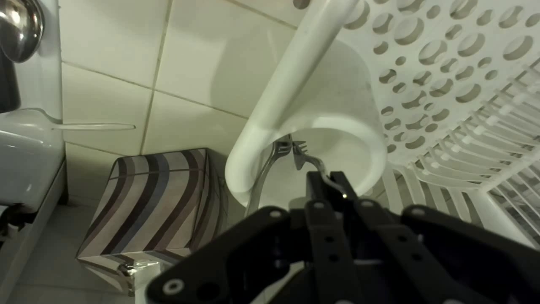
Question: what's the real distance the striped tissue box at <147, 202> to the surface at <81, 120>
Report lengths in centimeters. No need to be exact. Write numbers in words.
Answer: Twelve centimetres

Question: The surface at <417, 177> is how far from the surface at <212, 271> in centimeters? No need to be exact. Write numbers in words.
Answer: Thirty-five centimetres

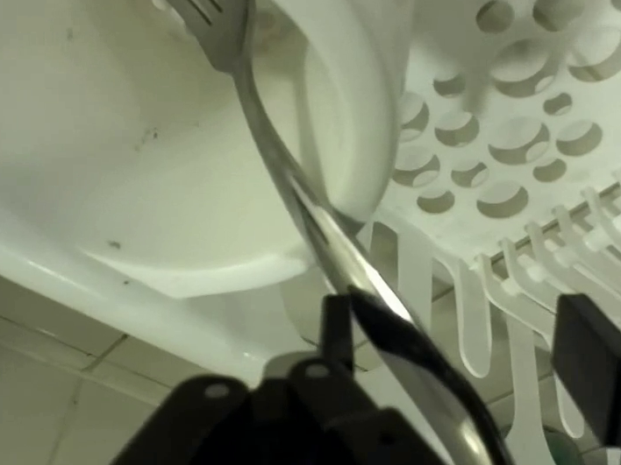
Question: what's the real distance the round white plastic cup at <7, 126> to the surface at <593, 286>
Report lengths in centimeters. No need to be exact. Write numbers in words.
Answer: Twenty-six centimetres

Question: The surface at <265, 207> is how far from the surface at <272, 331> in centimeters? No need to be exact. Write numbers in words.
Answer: Four centimetres

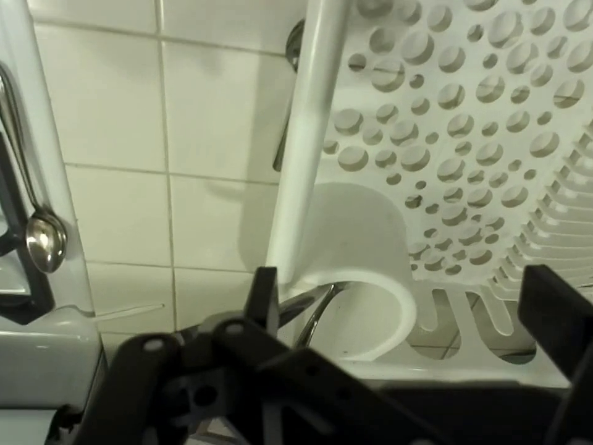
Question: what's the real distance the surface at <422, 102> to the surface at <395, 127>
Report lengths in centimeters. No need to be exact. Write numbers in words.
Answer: Three centimetres

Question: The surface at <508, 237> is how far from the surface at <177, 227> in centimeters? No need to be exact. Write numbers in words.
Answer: Thirty-two centimetres

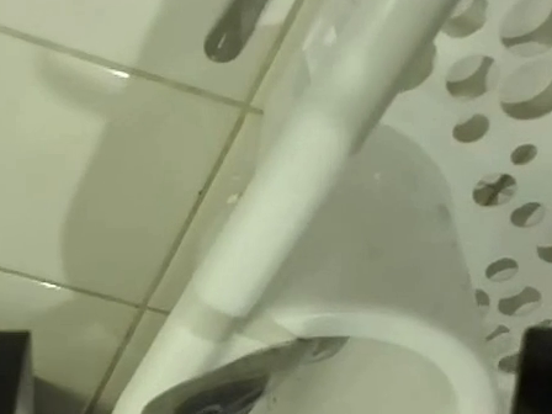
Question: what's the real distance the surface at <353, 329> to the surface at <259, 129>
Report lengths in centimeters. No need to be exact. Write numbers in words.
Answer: Eleven centimetres

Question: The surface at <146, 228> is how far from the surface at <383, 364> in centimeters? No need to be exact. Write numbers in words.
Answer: Eleven centimetres

